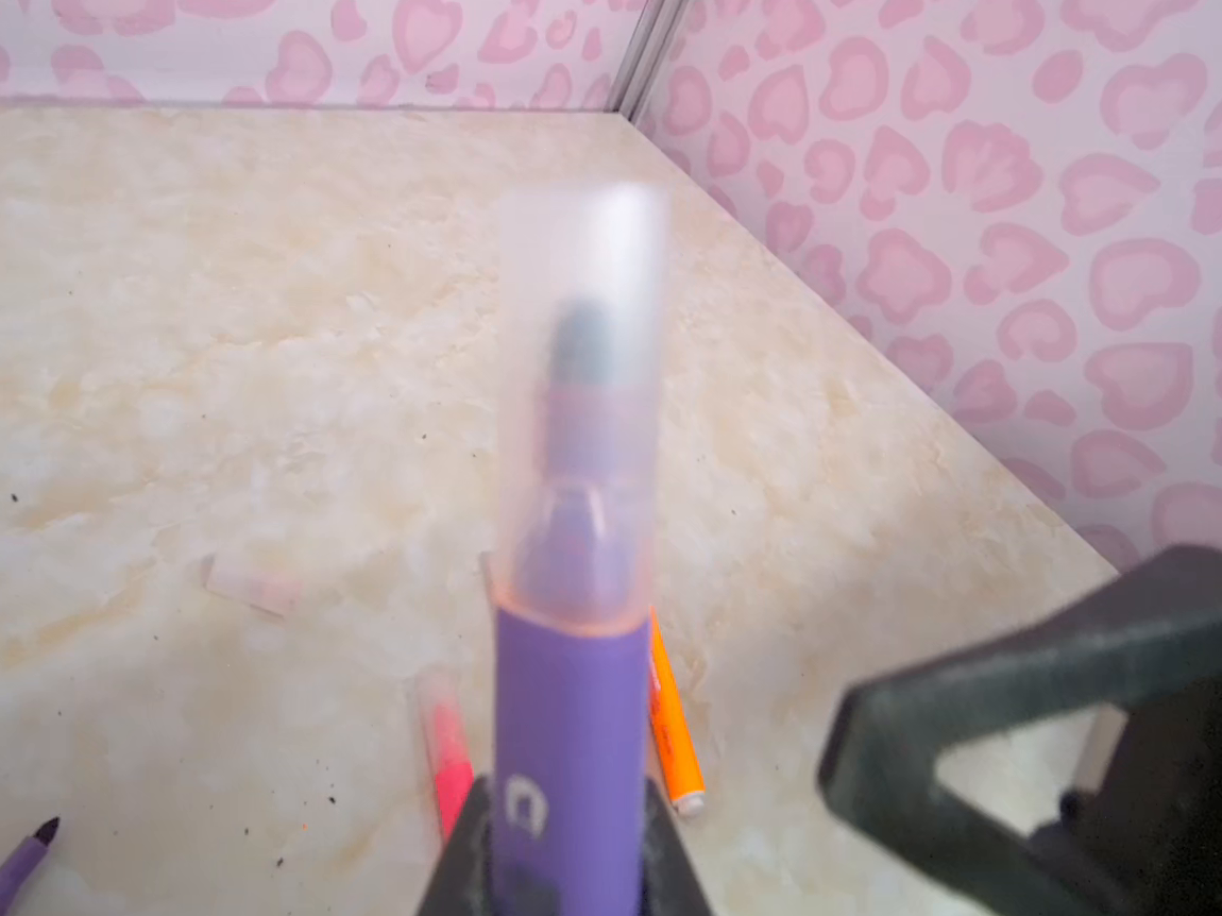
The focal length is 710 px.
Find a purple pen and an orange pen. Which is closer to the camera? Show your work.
Purple pen: at (545, 699), depth: about 6.4 cm
Orange pen: at (694, 801), depth: about 30.8 cm
Depths: 6.4 < 30.8
Closer to the camera: purple pen
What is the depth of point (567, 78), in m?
0.803
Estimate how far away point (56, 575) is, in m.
0.283
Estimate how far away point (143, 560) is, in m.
0.300
